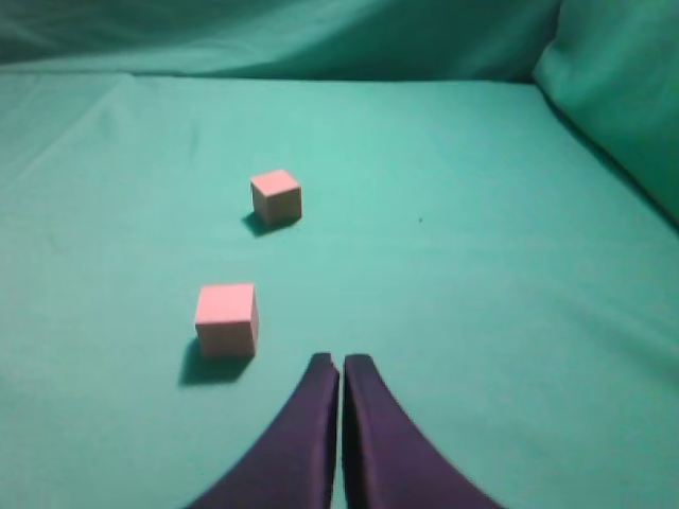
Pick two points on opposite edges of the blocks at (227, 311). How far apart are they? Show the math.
True size ~ 4.0 cm
Edges: (227, 284), (227, 356)
Apparent size = 356 - 284 = 72 px
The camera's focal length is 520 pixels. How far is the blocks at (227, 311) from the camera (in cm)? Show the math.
Distance from the camera = focal length * true size / apparent size = 520 * 4.0 / 72 = 28.9 cm
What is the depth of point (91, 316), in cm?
32.5
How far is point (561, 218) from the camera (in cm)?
39.6
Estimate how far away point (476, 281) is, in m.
0.341
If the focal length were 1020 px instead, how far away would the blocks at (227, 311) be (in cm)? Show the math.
Distance from the camera = focal length * true size / apparent size = 1020 * 4.0 / 72 = 56.7 cm
